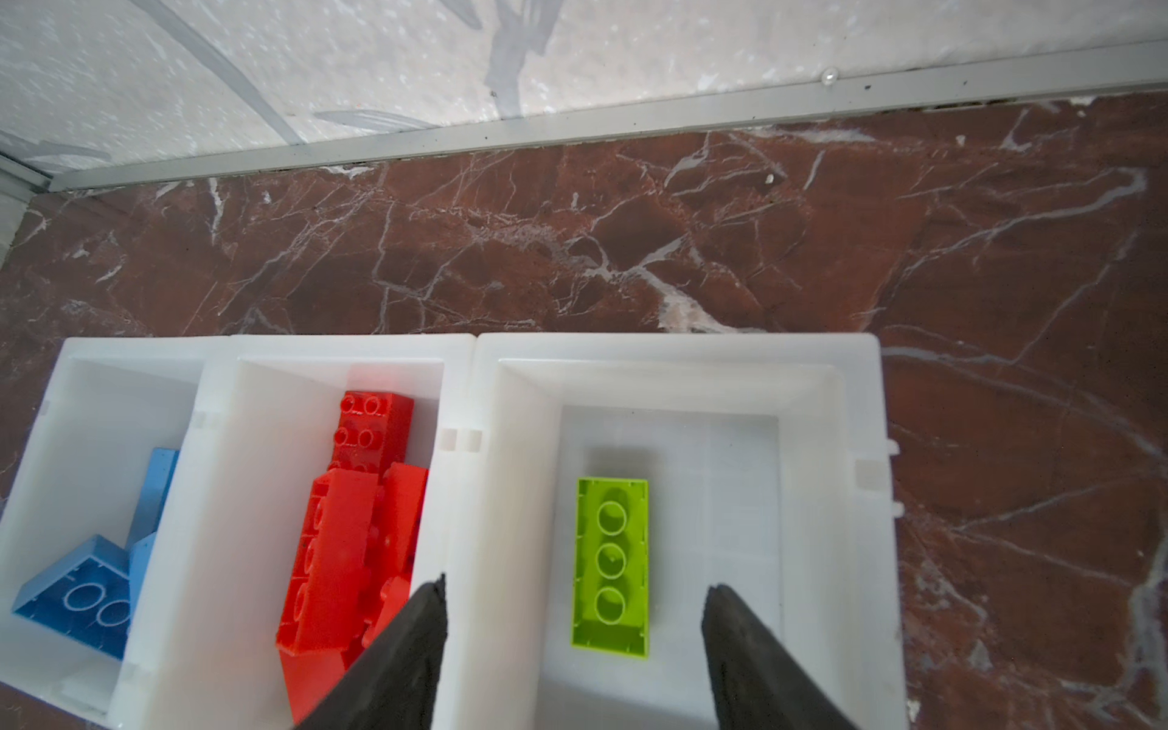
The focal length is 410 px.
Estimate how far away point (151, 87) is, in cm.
32.3
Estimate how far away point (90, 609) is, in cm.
20.0
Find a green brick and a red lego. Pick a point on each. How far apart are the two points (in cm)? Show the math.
Green brick: at (610, 589), depth: about 16.6 cm
Red lego: at (322, 622), depth: about 16.1 cm
Gap across the image: about 11.4 cm
Depth gap = 16.6 - 16.1 = 0.5 cm
Distance = sqrt(gap across the image^2 + depth gap^2) = sqrt(11.4^2 + 0.5^2) = 11.4 cm
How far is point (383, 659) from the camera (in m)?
0.07
